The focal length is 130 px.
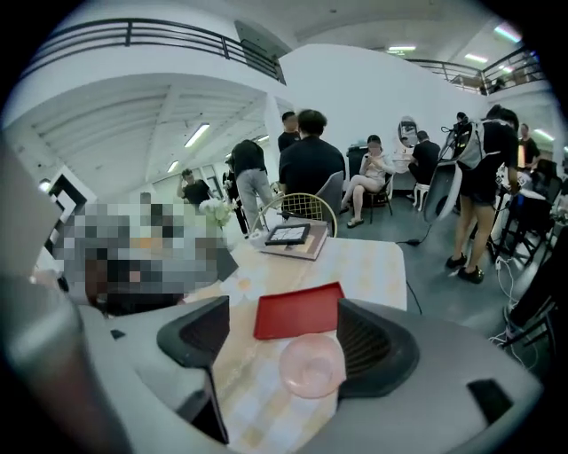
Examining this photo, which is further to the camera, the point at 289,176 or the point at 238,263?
the point at 289,176

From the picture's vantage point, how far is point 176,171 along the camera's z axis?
3636 mm

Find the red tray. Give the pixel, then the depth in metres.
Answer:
(300, 310), 0.261 metres

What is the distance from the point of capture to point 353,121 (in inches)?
77.95

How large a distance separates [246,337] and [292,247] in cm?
28.0

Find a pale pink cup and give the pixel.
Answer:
(313,365)

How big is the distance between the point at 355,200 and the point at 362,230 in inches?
15.12

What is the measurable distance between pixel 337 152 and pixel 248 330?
105.7 centimetres

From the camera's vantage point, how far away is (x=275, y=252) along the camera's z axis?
0.47 meters

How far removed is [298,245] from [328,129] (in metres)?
2.88

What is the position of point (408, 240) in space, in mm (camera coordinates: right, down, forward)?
(1335, 113, 1136)

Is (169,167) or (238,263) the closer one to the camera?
(238,263)

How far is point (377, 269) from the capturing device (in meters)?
0.29

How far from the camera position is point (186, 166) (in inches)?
147.55

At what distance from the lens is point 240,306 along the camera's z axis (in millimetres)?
312

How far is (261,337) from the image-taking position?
8.70 inches

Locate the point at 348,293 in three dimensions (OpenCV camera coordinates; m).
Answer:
(0.142, 0.141, 0.268)

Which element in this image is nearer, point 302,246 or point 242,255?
point 302,246

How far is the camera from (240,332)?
24.7 centimetres
